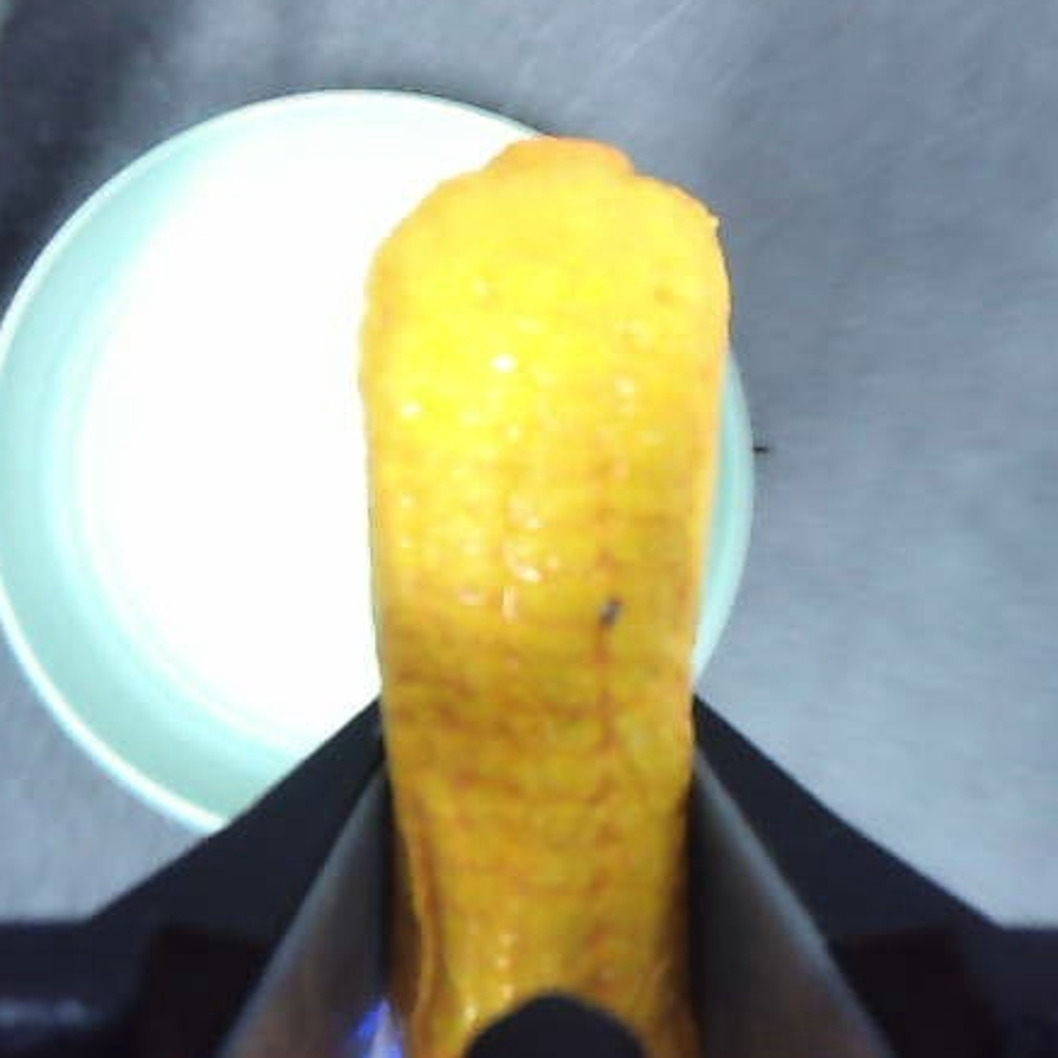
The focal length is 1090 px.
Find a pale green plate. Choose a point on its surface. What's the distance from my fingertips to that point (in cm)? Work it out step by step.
Where the fingertips would meet: at (536, 715), depth ≈ 13.4 cm
Pale green plate: at (134, 533), depth ≈ 29.7 cm
Forward = object depth - fingertip depth = 29.7 - 13.4 = 16.3 cm
Right of the fingertips ≈ -10.9 cm
Down from the fingertips ≈ -1.8 cm
Straight-line distance = √(forward² + right² + down²) = √(16.3² + (-10.9)² + (-1.8)²) = 19.7 cm
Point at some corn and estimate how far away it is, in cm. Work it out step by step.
Position in the image: (545, 533)
Opposite edges: (376, 613), (696, 613)
Span in pixels = 696 - 376 = 320 px
Actual span ≈ 2.9 cm
Depth = focal length × actual span / span in pixels = 1090 × 2.9 / 320 = 9.9 cm
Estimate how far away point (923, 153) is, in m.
0.336
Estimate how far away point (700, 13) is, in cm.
32.8
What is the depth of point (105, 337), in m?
0.290
